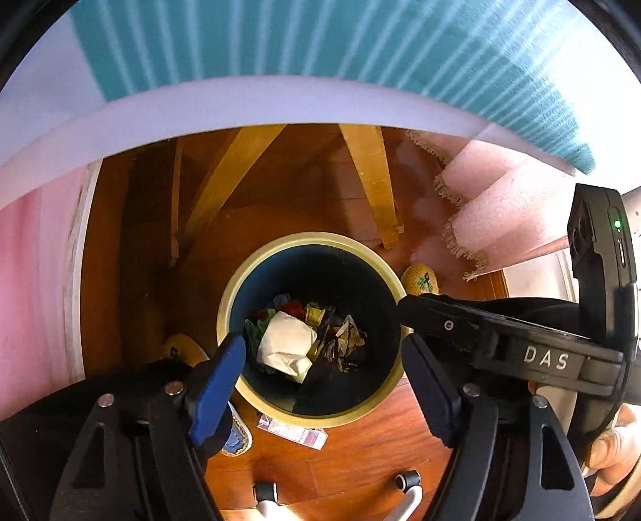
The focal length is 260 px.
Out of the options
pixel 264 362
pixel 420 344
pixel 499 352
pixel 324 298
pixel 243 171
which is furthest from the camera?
pixel 324 298

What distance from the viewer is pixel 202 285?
50.9 centimetres

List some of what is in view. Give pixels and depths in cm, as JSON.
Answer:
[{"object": "pink fringed cloth", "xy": [501, 214], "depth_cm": 40.0}, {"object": "flat wrapper", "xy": [292, 432], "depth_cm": 41.2}, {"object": "crumpled white paper", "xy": [286, 344], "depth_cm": 35.0}]

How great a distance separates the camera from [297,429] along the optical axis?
415 millimetres

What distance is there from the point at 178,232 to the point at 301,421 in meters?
0.331

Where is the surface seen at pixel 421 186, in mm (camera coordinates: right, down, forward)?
(314, -232, 731)

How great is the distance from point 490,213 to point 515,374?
46.3cm

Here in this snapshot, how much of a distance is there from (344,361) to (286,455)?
29.0cm

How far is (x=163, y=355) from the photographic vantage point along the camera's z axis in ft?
1.387

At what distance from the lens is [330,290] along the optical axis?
45.1 centimetres

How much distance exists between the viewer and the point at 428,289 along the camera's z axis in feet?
1.779

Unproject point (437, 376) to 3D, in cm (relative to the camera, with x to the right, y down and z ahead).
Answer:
(4.2, 4.1, 7.8)

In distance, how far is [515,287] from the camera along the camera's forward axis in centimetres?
56.0

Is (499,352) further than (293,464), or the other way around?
(293,464)

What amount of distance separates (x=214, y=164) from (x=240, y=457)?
0.548m

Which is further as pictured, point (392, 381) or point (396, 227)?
point (396, 227)

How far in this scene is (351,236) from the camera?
623mm

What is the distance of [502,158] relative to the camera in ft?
1.283
